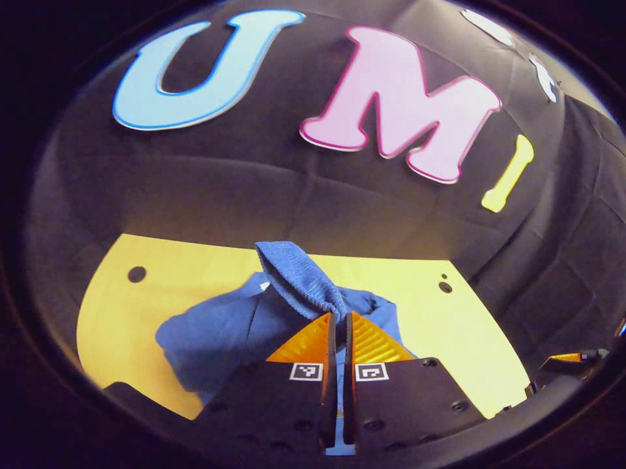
Of the two, point (x=218, y=239) and point (x=416, y=174), the one nearest the camera is point (x=416, y=174).
Of the two, point (x=249, y=264) and point (x=162, y=286), the one nearest the camera is point (x=162, y=286).
Of the two, point (x=379, y=261) and point (x=225, y=212), the one nearest the camera is point (x=225, y=212).
From the viewpoint of this photo, point (x=255, y=204) is 42.8 centimeters away.
The distance of point (x=249, y=264) from point (x=218, y=239) is about 10.9 centimeters.
